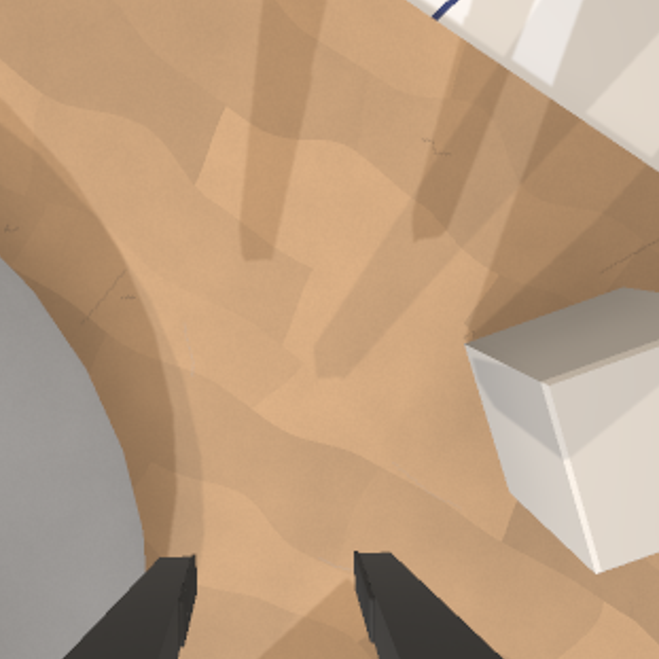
The photo places the point at (278, 3) at a depth of 15 cm.
From where the picture was taken, the cube seen at (634, 422) is about 13 cm away.
A straight line from the point at (70, 202) to the cube seen at (634, 422) would be 13 cm long.
Measured in 3D, the distance from the point at (382, 350) to the point at (221, 176) is 6 cm.
The point at (70, 202) is at a depth of 15 cm.
The point at (13, 346) is at a depth of 14 cm.
